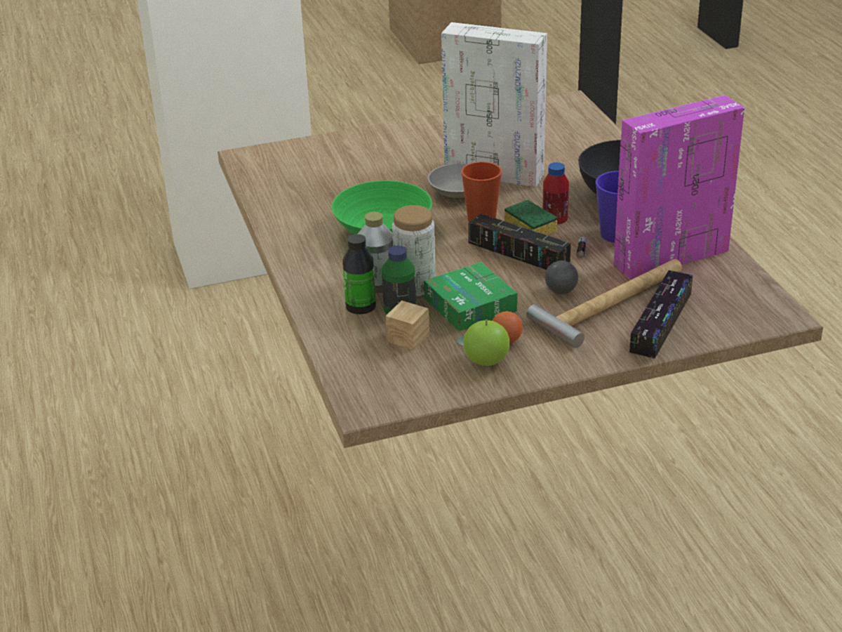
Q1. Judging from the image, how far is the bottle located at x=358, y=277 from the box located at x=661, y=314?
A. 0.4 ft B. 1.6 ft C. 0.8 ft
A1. B.

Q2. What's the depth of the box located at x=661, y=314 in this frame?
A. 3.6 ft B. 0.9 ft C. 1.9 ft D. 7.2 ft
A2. D.

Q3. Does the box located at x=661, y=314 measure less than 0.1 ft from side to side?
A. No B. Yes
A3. A.

